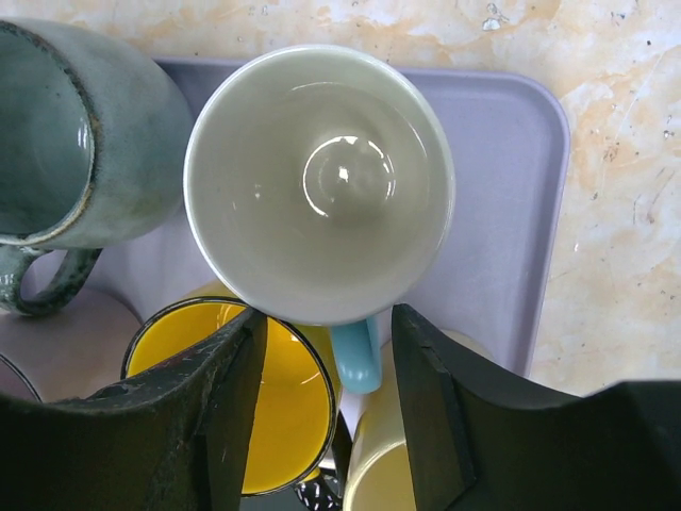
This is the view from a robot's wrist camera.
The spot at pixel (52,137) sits 0.205 meters from the camera.
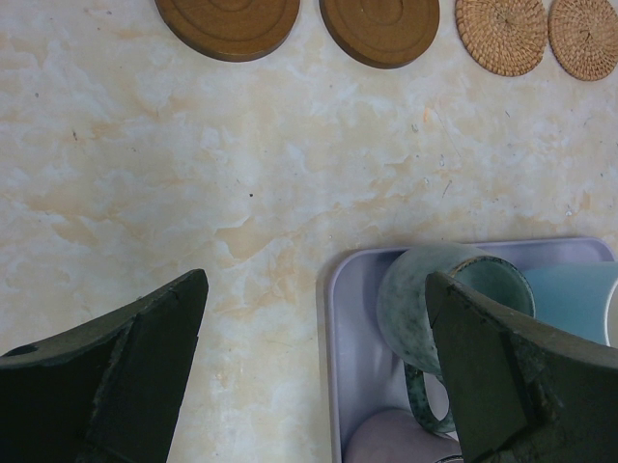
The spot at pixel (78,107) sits 0.255 meters from the camera.
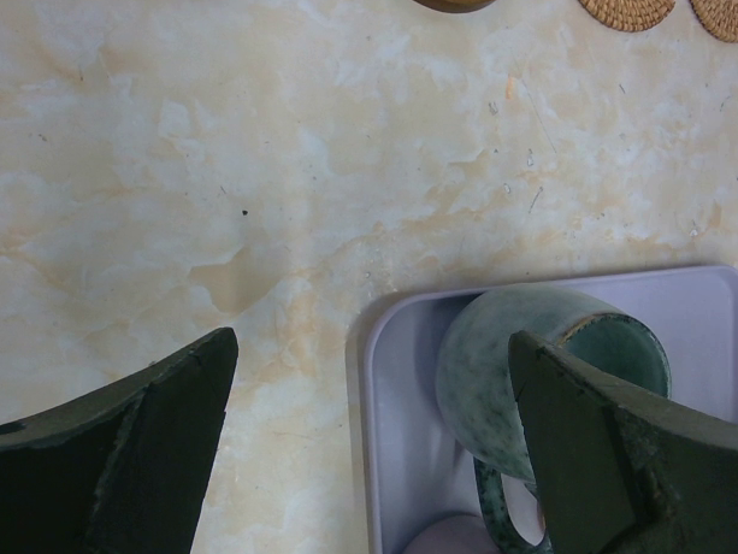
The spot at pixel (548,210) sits 0.293 meters from the camera.
